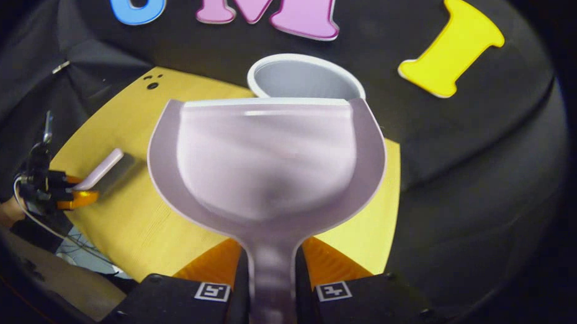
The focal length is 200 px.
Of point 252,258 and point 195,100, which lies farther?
point 195,100

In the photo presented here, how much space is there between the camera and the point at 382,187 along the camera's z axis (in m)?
0.453

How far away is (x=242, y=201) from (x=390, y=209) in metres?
0.391

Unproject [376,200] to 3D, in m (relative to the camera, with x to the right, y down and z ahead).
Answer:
(0.208, 0.105, 0.428)

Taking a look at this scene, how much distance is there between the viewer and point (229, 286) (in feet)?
0.234

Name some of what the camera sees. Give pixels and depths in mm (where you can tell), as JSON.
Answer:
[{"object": "pan", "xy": [267, 162], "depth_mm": 178}, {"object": "broom", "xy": [100, 168]}, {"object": "bench", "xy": [134, 223], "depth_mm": 306}]

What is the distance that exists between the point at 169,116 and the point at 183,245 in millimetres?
290

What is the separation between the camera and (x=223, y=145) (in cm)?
17.7

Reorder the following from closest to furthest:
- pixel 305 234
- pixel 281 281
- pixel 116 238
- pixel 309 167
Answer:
pixel 281 281, pixel 305 234, pixel 309 167, pixel 116 238

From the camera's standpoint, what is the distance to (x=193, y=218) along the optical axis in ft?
0.392

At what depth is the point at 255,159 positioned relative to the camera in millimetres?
177

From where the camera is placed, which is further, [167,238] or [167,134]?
[167,238]

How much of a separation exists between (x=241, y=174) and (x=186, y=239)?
26.5 centimetres

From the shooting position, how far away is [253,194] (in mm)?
168

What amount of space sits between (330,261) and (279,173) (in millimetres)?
98

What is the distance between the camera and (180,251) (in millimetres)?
302

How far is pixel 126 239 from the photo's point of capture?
0.281m

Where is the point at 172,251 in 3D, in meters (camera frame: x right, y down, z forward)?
(-0.216, 0.202, 0.298)
